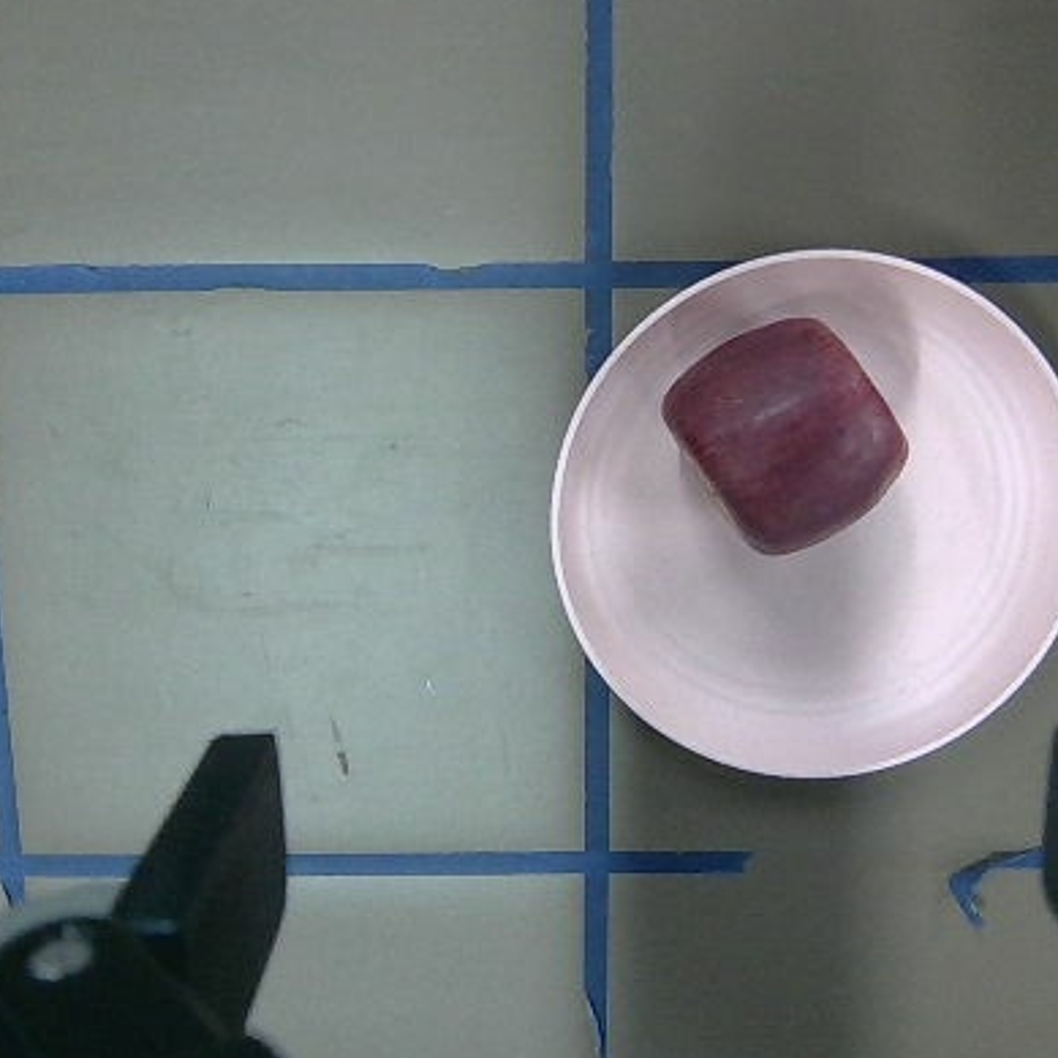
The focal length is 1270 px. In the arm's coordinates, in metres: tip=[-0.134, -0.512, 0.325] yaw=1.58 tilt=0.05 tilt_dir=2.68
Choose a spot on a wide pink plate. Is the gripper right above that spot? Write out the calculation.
Wide pink plate: pixel (839, 656)
Where the gripper would land: (602, 422)
Offset right in the image ≈ 0.090 m
Offset up in the image ≈ -0.095 m
Image right, in the arm's axes = (cos(yaw), sin(yaw)) = (cos(1.58), sin(1.58)) = (-0.009, 1.000)
Image up, in the arm's axes = (-sin(yaw), cos(yaw)) = (-1.000, -0.009)
Move = offset right * image right + offset up * image up = 0.090 * (-0.009, 1.000) + (-0.095) * (-1.000, -0.009) = (0.094, 0.091) m
New position = tip + move = (-0.134, -0.512) + (0.094, 0.091) = (-0.040, -0.421) m
Length of the move = sqrt(0.094^2 + 0.091^2) = 0.131 m
Lined up (within 0.02 m)? 0.131 >= 0.02, so no
